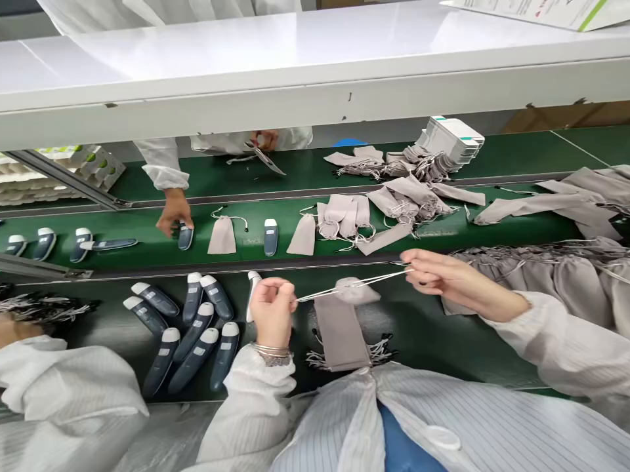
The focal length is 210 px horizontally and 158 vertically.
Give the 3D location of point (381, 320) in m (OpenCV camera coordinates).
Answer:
(0.161, 0.273, 0.504)

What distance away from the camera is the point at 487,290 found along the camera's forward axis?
255mm

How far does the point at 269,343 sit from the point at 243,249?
400 millimetres

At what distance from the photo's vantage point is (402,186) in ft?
2.114

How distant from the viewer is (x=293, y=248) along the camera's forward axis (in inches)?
23.71

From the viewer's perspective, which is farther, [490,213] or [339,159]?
[339,159]

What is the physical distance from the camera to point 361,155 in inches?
32.99

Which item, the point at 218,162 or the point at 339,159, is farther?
the point at 218,162

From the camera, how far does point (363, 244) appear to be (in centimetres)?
59.6

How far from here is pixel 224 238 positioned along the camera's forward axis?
2.094 feet

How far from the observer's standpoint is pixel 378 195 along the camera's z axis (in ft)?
2.257

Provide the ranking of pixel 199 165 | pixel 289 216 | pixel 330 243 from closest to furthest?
1. pixel 330 243
2. pixel 289 216
3. pixel 199 165

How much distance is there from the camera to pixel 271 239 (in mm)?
632

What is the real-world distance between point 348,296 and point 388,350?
0.874 feet

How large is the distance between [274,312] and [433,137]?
3.225 ft

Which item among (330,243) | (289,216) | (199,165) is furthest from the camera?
(199,165)

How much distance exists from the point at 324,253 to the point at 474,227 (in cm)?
49.0

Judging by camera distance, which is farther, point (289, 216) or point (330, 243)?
point (289, 216)

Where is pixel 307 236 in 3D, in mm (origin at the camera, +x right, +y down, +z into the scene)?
(-23, 2, 606)

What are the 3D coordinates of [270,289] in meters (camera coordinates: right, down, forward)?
(-0.075, 0.122, 0.350)

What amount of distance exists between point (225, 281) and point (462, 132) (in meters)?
0.972

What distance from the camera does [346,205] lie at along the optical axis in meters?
0.659

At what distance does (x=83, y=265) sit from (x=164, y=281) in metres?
0.276
